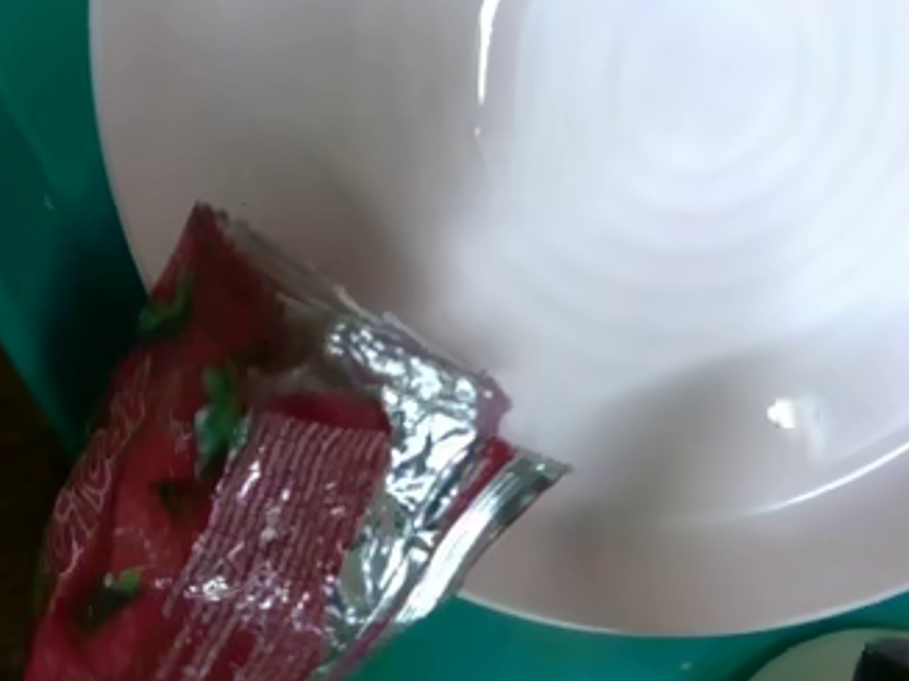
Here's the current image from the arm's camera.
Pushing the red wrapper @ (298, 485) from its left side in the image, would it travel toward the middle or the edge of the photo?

The middle

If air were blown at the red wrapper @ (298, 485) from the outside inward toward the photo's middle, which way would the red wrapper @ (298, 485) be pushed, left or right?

Right

